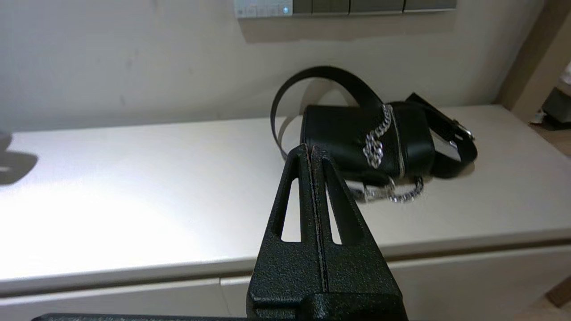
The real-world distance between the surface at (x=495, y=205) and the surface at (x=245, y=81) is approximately 42 cm.
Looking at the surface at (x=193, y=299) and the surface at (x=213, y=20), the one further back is the surface at (x=213, y=20).
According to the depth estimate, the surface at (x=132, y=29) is 44 cm from the camera.
